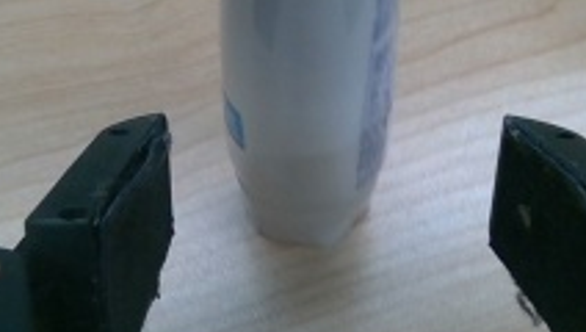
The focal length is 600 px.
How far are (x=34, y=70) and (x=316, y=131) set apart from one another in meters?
0.12

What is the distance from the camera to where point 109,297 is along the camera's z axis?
0.07 metres

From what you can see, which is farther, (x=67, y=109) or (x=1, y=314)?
(x=67, y=109)

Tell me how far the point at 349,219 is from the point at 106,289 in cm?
8.7

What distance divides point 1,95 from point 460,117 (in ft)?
0.48

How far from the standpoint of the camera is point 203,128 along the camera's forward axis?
18.2cm

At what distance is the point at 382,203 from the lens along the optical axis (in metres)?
0.17

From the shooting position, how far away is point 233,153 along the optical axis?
134mm

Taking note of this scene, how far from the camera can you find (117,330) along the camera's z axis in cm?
7.7

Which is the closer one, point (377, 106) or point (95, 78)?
point (377, 106)

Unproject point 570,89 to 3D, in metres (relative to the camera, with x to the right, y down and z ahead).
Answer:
(0.087, -0.024, 0.189)

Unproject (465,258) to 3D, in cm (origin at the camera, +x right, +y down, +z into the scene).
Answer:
(4.5, 2.4, 16.1)

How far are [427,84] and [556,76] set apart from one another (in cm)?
4.2

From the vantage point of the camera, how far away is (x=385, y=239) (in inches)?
6.44

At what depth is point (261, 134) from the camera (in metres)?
0.12

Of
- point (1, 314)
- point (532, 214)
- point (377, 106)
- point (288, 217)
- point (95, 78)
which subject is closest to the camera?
point (1, 314)

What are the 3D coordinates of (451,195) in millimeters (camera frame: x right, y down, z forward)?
(44, 8, 170)

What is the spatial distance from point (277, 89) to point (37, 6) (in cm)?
14.2

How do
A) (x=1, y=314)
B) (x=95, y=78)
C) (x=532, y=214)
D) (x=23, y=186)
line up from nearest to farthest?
(x=1, y=314), (x=532, y=214), (x=23, y=186), (x=95, y=78)

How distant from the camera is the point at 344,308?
0.505ft

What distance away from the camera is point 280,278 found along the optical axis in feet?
0.52

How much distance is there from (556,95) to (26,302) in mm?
171

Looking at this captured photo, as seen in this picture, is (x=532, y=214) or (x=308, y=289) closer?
(x=532, y=214)
